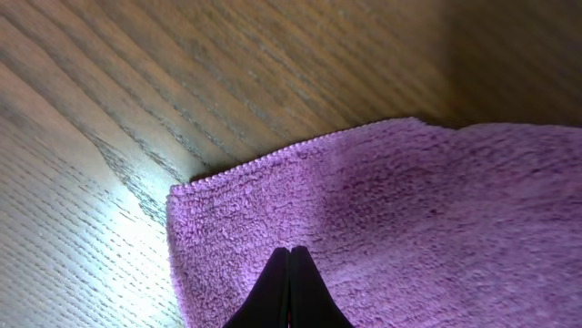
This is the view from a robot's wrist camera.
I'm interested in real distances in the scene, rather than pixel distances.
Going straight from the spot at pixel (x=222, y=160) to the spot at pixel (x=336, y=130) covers 54 millimeters.
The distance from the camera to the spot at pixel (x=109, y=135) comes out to 136 millimeters.
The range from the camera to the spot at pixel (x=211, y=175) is 137 millimeters.
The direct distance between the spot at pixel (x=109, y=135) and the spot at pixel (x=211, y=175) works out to 51 millimeters.
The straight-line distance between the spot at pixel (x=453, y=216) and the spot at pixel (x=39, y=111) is 196 millimeters.
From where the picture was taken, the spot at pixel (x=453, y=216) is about 134 millimeters away.
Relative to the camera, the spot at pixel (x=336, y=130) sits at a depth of 135 millimeters.
